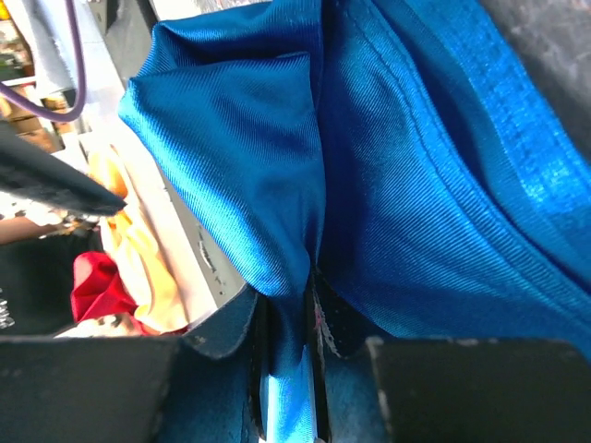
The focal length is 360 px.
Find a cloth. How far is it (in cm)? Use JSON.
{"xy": [372, 143], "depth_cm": 9.6}
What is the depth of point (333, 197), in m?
0.119
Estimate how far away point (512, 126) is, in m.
0.065
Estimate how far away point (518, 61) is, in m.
0.061
